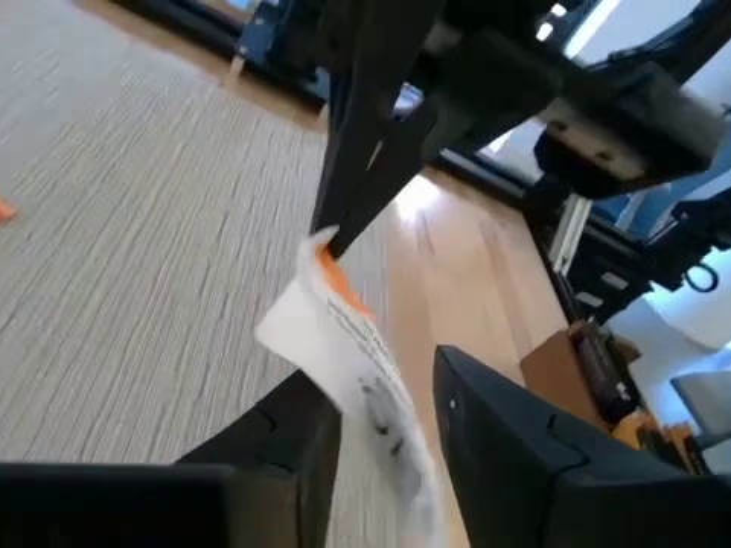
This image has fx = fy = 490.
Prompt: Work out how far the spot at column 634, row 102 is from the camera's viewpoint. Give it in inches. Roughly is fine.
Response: 7

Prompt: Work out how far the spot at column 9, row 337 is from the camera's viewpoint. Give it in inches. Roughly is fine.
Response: 9

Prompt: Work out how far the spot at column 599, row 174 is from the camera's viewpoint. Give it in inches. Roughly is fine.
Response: 8

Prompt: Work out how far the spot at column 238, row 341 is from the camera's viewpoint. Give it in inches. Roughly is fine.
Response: 12

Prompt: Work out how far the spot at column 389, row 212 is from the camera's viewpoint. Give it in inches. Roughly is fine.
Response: 19

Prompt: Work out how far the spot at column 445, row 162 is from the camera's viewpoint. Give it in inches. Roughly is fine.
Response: 25

